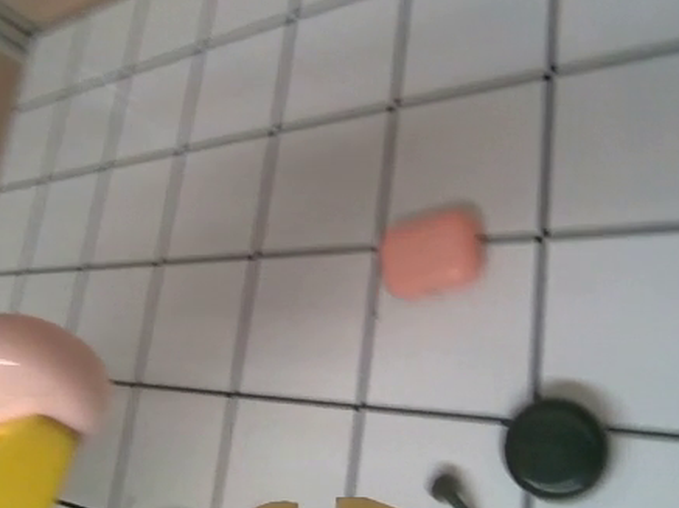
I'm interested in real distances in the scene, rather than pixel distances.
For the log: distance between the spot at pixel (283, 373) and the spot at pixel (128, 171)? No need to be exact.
Around 270 millimetres
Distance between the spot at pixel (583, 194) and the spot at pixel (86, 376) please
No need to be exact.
Around 274 millimetres
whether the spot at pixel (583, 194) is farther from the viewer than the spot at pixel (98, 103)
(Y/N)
N
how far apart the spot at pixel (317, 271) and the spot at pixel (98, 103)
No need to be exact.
Around 349 millimetres
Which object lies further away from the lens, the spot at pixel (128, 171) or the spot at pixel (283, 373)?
The spot at pixel (128, 171)
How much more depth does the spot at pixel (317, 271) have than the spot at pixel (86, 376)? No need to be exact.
Around 252 millimetres
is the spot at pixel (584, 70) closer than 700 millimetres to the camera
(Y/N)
Y
